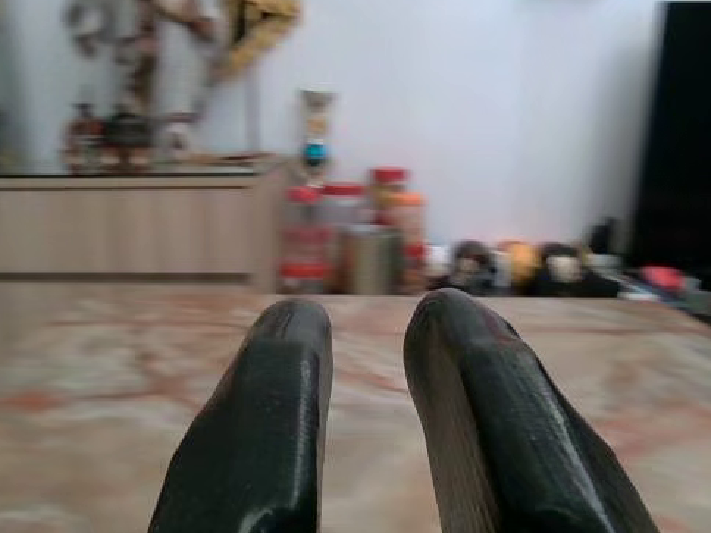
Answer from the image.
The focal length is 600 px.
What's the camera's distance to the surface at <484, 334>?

8 cm, roughly.

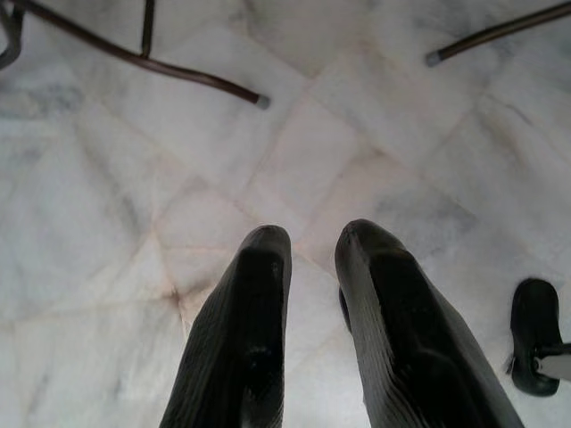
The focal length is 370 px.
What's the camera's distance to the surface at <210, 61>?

79 cm, roughly.

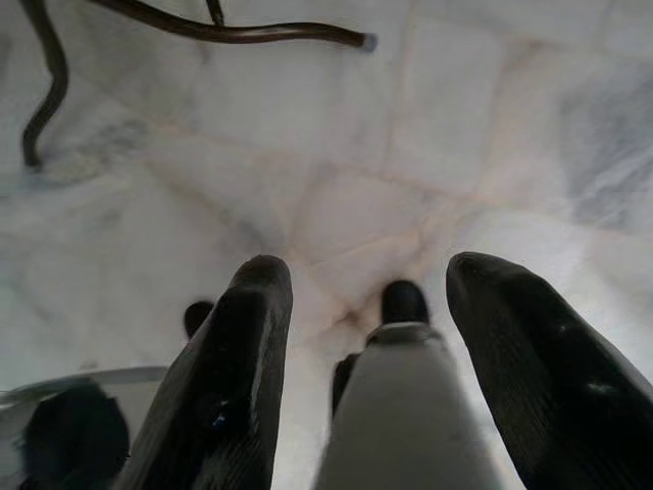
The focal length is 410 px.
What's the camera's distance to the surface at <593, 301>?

58 cm, roughly.

